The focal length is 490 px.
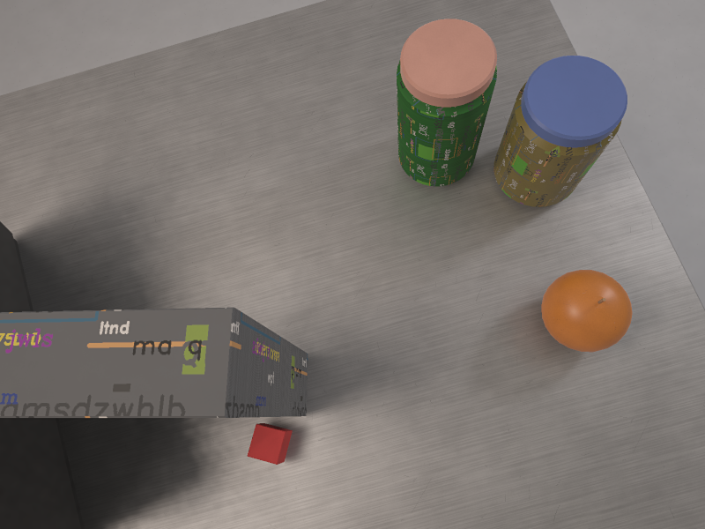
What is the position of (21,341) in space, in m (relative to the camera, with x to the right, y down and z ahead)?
(-0.185, 0.043, 0.274)

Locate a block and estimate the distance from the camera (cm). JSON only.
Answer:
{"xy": [270, 443], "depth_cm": 42.6}

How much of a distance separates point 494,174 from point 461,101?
14.4cm

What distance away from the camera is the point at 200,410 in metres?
0.25

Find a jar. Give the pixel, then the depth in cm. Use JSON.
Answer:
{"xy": [559, 129], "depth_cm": 37.7}

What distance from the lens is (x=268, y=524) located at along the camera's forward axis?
0.43 metres

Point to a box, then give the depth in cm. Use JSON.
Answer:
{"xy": [147, 365], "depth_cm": 26.2}

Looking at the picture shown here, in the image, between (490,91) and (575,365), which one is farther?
(575,365)

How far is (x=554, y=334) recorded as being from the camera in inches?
16.59

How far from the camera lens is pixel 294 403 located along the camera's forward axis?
0.41 metres

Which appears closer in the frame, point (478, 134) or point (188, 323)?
point (188, 323)

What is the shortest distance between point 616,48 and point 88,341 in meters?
1.56

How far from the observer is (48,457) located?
16.73 inches

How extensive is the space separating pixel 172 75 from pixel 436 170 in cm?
34.7

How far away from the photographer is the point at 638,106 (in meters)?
1.32

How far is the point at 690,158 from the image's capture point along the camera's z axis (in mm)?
1262

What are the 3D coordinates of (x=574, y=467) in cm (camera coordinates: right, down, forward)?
(19.1, 17.5, 42.2)

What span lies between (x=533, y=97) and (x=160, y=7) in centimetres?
159.2

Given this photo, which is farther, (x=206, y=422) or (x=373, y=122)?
(x=373, y=122)

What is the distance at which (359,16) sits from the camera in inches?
23.04
